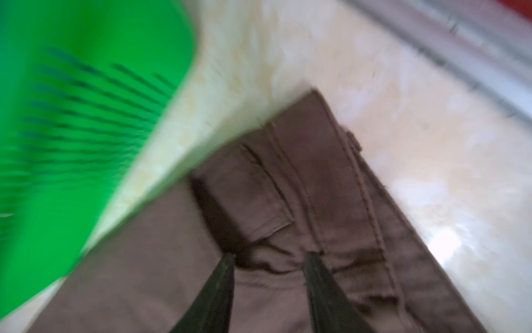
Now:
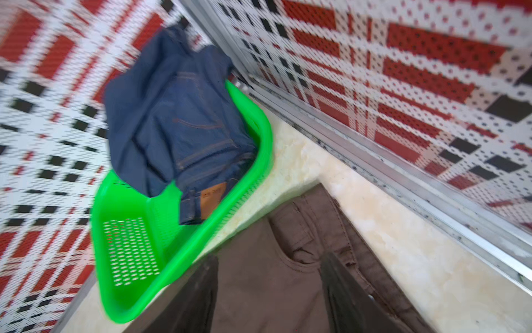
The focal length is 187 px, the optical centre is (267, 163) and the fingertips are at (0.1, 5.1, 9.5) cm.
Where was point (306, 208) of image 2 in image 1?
[276, 157]
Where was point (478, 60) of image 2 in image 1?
out of view
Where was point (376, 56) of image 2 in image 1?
out of view
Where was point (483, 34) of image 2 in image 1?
out of view
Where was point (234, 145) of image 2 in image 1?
out of view
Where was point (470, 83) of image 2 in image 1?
out of view
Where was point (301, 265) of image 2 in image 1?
[267, 276]
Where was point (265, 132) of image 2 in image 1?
out of view
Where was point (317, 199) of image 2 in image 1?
[305, 136]
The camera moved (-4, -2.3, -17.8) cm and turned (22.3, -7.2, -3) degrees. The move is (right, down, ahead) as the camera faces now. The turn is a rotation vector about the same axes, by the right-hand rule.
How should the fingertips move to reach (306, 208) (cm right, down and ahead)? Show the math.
In image 1: (276, 157)
Lens distortion: small, but non-square pixels can throw off triangulation
Depth by eye ≈ 28.3 cm
Right of the camera ≈ 6.0 cm
Down from the camera ≈ 6.2 cm
Offset = (right, down, depth) - fingertips = (6.0, 6.2, 28.3) - (0.1, 5.1, 9.5) = (5.9, 1.1, 18.8) cm
Between the fingers? no
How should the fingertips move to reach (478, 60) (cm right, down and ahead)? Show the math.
In image 1: out of view, so can't triangulate
Depth by eye ≈ 12.1 cm
Right of the camera ≈ 13.8 cm
Down from the camera ≈ -6.3 cm
Offset = (right, down, depth) - fingertips = (13.8, -6.3, 12.1) - (0.1, 5.1, 9.5) = (13.7, -11.4, 2.6) cm
Between the fingers? no
